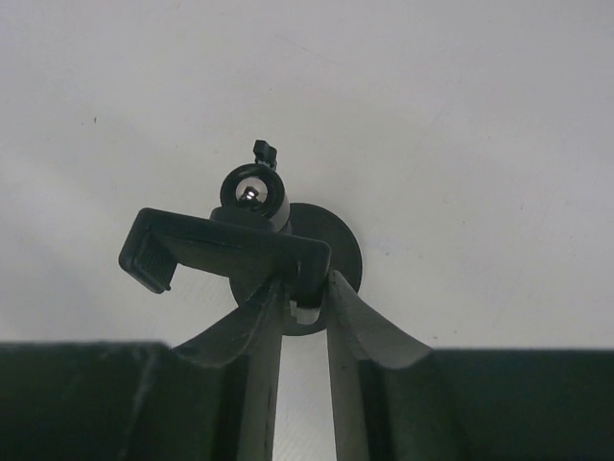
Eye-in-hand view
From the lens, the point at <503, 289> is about 304 mm away.
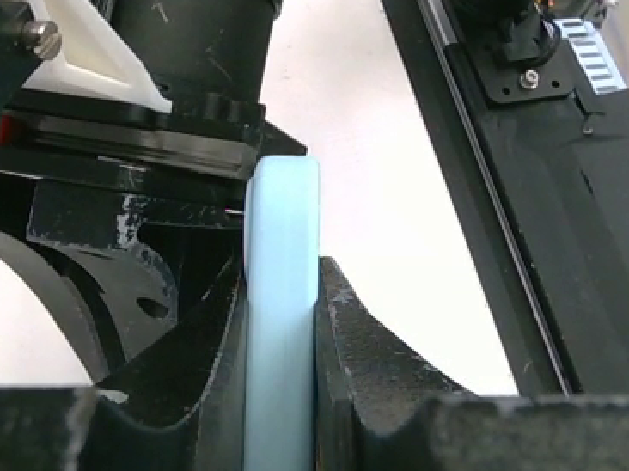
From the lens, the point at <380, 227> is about 445 mm away.
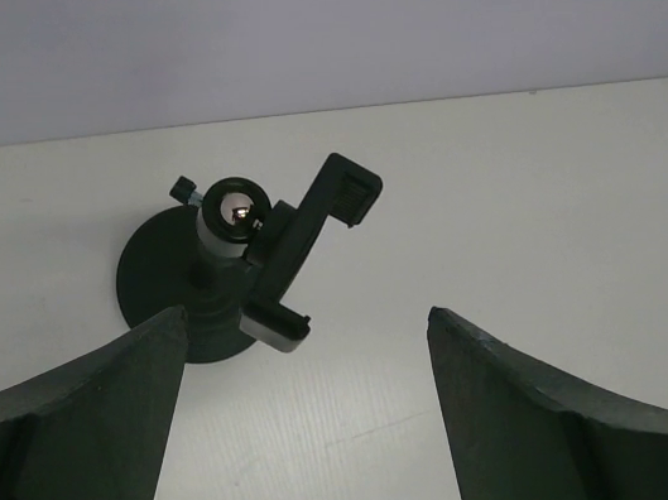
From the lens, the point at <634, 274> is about 489 mm away.
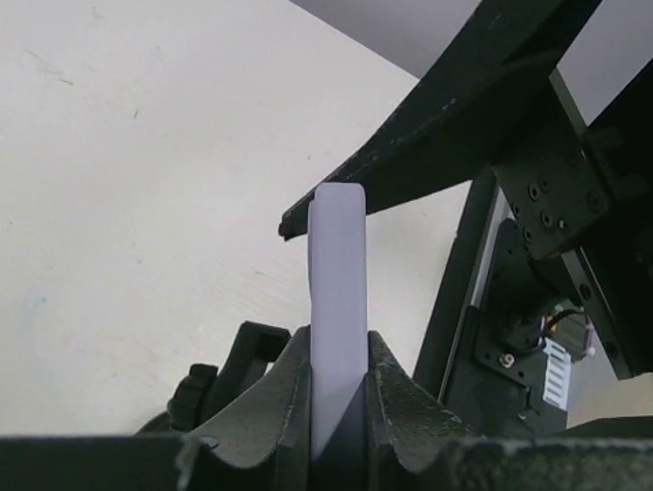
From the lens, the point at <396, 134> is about 157 mm away.
